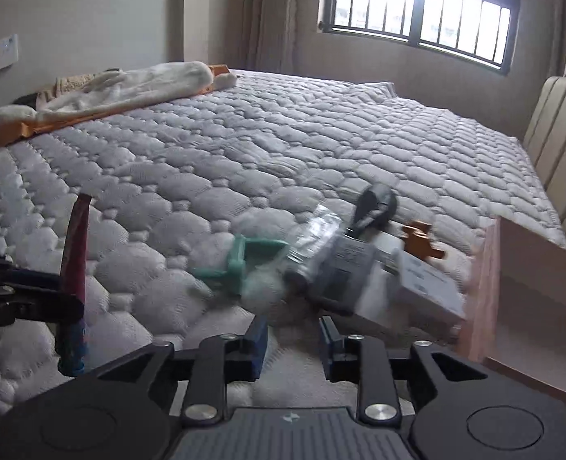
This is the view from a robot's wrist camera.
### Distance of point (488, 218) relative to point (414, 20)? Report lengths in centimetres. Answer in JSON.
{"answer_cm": 194.3}

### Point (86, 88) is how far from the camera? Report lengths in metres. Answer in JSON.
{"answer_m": 0.905}

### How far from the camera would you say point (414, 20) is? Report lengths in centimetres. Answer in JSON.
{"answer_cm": 158.4}

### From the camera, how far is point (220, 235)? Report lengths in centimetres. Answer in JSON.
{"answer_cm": 33.1}

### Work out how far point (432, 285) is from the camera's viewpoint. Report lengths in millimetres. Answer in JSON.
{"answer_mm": 233}

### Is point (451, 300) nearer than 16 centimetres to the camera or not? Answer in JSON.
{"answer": false}

